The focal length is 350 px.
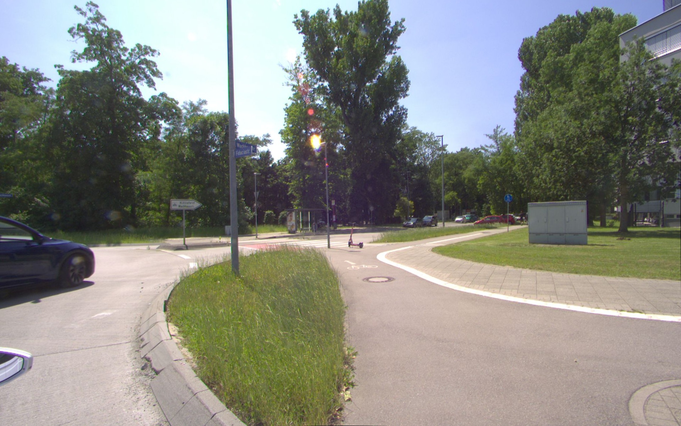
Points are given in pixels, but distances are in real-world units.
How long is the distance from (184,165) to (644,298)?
133 ft

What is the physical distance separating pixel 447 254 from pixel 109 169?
3114cm

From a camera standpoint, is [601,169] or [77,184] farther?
[77,184]

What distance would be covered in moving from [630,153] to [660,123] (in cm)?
206

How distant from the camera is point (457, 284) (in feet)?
23.9

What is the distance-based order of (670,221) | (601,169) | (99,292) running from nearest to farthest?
(99,292) → (601,169) → (670,221)

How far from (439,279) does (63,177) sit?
38.6 metres

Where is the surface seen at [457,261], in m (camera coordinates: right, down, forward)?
(3.48, 1.21, 10.40)

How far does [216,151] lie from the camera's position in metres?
35.8

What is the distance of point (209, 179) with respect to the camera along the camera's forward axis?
37.1 m

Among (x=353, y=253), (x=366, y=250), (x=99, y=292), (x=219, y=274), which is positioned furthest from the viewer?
(x=366, y=250)

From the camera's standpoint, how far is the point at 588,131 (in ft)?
69.9

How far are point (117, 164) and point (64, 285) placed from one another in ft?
93.3

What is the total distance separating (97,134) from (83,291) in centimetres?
3553

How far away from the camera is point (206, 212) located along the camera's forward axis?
35.2 metres

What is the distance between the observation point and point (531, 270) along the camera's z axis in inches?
330

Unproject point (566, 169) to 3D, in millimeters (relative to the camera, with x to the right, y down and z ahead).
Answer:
(14072, -3006, 21714)

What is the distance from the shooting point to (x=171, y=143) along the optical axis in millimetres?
38698

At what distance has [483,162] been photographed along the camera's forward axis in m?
50.8

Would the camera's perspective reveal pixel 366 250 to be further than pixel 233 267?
Yes

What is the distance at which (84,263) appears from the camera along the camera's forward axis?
7.78m

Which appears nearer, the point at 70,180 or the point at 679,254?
the point at 679,254

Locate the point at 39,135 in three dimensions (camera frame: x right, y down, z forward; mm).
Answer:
(-31405, -8366, 36225)
